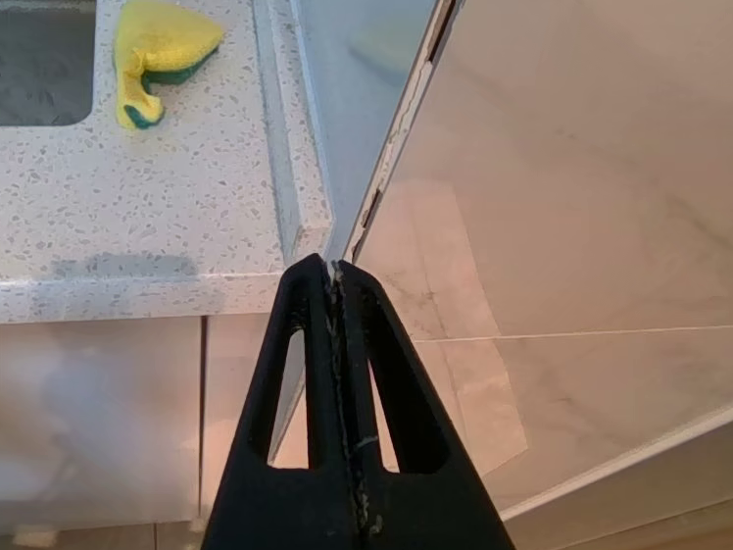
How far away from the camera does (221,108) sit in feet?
1.136

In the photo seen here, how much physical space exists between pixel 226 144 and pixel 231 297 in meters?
0.087

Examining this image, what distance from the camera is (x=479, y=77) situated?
18.4 centimetres

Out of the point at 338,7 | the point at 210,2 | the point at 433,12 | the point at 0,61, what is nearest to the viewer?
the point at 433,12

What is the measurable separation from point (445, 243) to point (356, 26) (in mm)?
86

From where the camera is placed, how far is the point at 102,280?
278 millimetres

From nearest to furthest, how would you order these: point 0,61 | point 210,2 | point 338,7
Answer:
1. point 338,7
2. point 210,2
3. point 0,61

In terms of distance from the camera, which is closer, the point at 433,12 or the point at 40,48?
the point at 433,12

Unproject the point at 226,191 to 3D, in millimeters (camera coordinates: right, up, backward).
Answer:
(-71, 42, -319)

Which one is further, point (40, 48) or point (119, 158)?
point (40, 48)

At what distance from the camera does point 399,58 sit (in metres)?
0.195

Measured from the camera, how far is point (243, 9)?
0.389 meters

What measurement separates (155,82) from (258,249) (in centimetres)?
12.1

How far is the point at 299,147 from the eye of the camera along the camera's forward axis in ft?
0.964

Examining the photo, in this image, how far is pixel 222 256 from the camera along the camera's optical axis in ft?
0.979

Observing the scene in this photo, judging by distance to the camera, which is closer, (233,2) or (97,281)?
(97,281)

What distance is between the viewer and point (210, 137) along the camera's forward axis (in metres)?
0.334

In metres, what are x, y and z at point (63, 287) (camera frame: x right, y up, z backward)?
(-0.139, -0.006, -0.274)

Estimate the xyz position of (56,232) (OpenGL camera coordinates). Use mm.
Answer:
(-147, 20, -285)

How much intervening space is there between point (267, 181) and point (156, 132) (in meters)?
0.066

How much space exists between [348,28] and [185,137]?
4.94 inches

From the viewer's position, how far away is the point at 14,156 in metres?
0.301

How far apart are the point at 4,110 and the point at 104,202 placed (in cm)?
36.8
